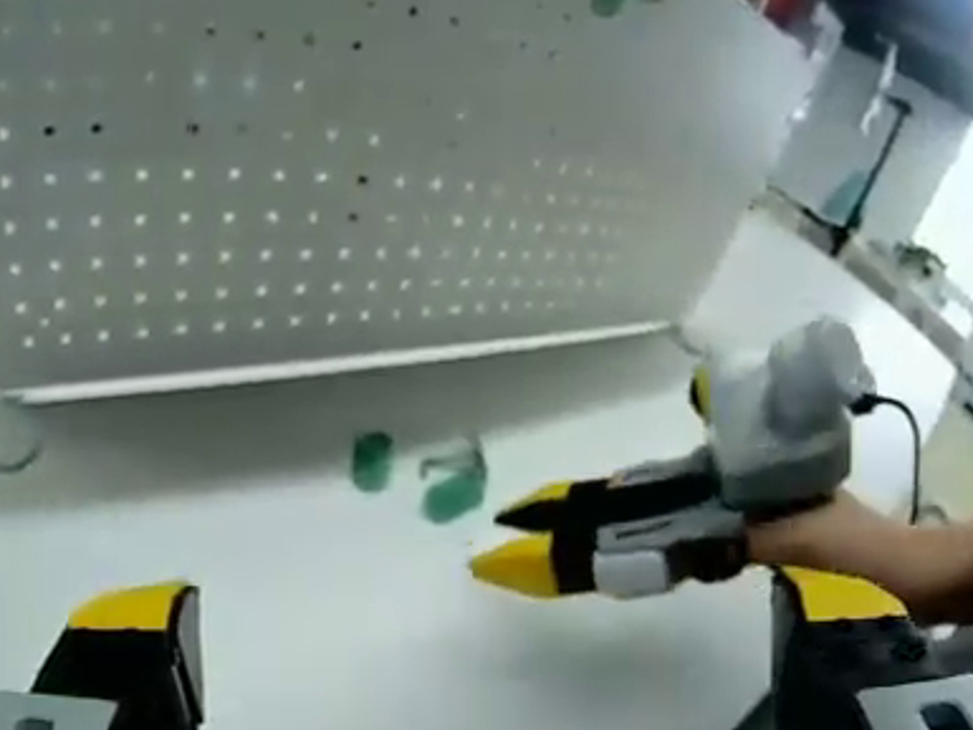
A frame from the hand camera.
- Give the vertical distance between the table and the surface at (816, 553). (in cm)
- 14.8 cm.
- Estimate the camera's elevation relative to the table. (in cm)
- 27.0 cm.
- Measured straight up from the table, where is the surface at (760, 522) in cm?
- 14.1 cm.
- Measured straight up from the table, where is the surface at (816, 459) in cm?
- 17.6 cm.
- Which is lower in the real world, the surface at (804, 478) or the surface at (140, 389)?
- The surface at (140, 389).
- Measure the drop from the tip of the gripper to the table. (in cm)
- 16.2 cm.
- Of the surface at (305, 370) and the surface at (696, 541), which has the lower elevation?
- The surface at (305, 370).
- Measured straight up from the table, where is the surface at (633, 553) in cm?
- 10.7 cm.
